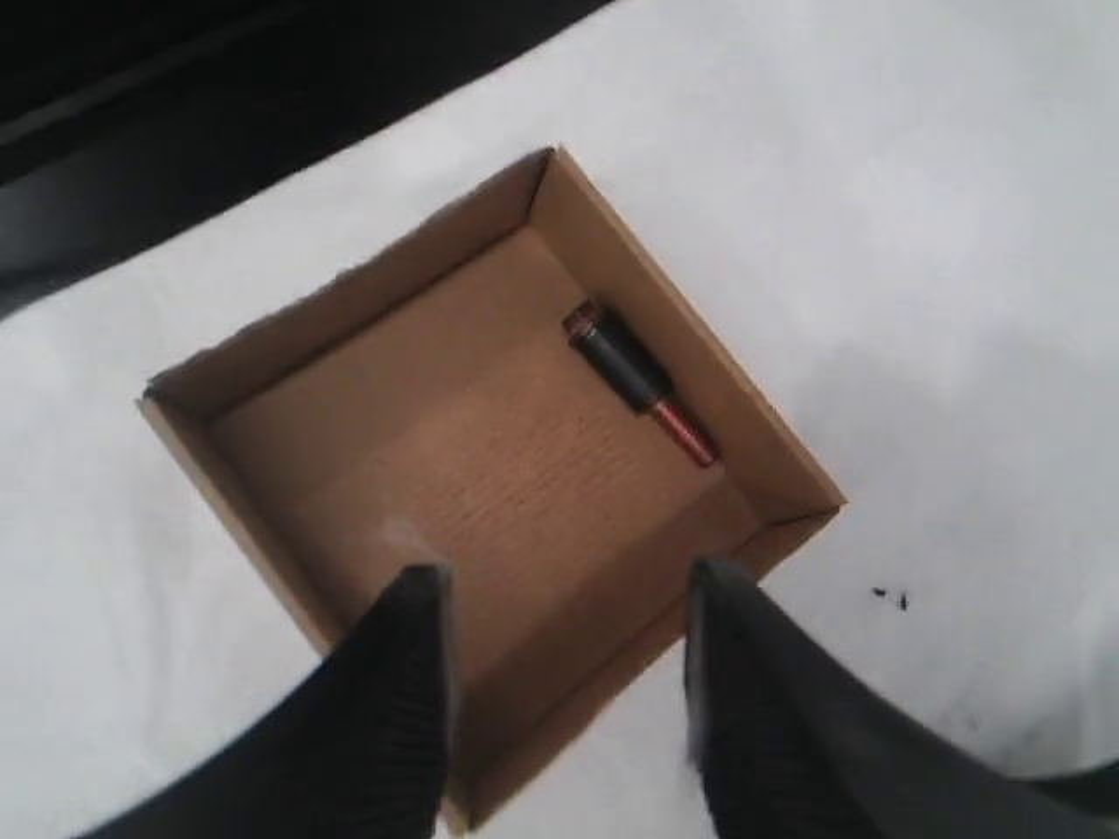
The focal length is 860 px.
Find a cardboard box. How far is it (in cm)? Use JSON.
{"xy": [413, 415], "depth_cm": 29.7}
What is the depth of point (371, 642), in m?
0.093
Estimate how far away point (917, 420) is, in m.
0.330
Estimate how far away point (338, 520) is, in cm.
28.5
